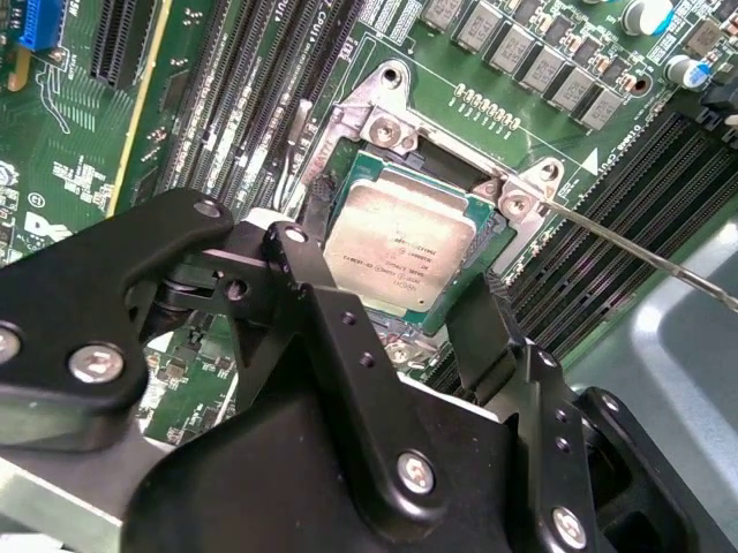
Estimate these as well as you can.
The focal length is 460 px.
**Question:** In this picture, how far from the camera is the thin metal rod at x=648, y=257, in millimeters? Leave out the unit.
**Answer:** 100

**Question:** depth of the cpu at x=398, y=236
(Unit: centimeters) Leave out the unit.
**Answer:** 14.4

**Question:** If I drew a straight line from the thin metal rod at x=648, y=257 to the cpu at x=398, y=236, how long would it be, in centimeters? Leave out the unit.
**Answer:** 6.9

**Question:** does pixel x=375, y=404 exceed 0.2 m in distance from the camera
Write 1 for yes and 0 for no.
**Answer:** 0

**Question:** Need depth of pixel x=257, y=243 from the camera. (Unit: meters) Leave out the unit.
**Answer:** 0.116

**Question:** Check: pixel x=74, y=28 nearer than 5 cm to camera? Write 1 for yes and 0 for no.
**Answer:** 0

